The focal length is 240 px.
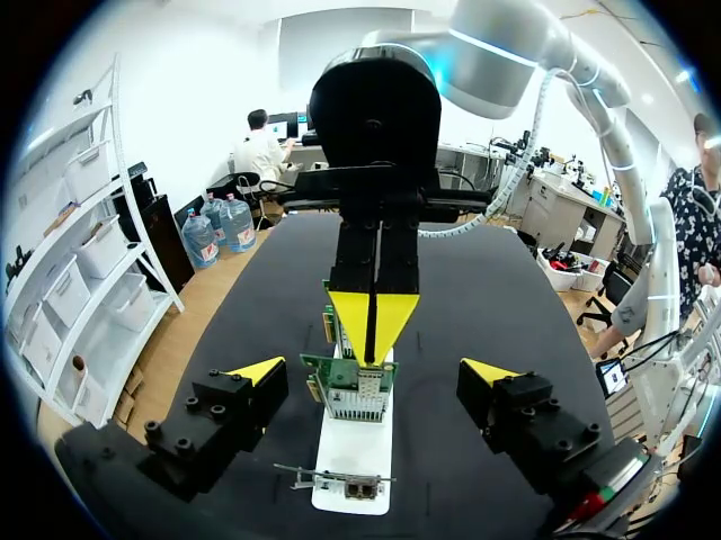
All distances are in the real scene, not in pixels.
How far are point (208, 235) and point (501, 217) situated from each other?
9.965 feet

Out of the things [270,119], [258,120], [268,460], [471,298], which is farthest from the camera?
[270,119]

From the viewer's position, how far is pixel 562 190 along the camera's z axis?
1338 millimetres

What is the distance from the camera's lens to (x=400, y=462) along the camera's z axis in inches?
7.83

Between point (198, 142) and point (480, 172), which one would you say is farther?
point (480, 172)

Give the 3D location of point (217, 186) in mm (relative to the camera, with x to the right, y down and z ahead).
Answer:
(-1483, -861, 1826)

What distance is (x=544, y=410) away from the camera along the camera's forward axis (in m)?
0.053

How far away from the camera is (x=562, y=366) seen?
278 mm

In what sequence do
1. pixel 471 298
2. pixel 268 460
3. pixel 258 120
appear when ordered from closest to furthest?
pixel 268 460 → pixel 471 298 → pixel 258 120

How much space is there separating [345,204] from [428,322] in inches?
10.73

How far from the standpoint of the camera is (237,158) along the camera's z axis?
1.697 meters

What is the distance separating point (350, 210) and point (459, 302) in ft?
1.044

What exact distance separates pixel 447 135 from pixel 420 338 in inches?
110.46

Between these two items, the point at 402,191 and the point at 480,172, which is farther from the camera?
the point at 480,172

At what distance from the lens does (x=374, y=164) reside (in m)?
0.134

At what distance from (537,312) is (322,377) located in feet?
1.371

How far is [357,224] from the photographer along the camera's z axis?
0.452 feet

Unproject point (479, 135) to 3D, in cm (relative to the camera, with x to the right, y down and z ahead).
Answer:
(131.3, -170.0, 230.4)

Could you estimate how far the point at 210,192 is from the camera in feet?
5.898

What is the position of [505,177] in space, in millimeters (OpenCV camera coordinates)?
(1459, -1069, 2129)

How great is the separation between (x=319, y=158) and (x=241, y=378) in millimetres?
2897

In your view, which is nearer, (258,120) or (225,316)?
(225,316)

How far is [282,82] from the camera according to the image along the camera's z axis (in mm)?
2119
